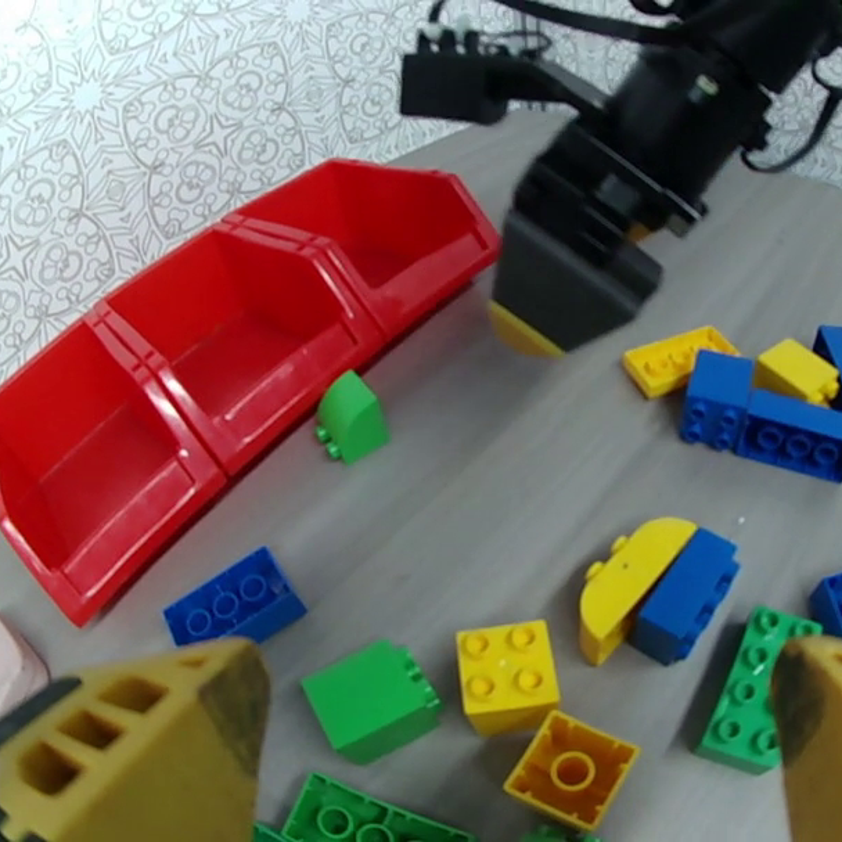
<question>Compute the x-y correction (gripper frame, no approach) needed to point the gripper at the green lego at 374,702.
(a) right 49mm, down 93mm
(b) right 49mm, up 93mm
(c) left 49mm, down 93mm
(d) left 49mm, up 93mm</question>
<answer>(c) left 49mm, down 93mm</answer>
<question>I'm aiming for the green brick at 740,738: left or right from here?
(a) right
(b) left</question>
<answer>(a) right</answer>
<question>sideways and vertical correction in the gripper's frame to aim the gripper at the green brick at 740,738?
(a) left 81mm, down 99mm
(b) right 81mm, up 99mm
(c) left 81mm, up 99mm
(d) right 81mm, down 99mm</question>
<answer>(d) right 81mm, down 99mm</answer>
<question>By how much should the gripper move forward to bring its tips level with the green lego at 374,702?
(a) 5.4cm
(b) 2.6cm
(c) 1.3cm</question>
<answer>(a) 5.4cm</answer>
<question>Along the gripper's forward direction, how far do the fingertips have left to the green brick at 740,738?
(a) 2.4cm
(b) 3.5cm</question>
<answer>(b) 3.5cm</answer>
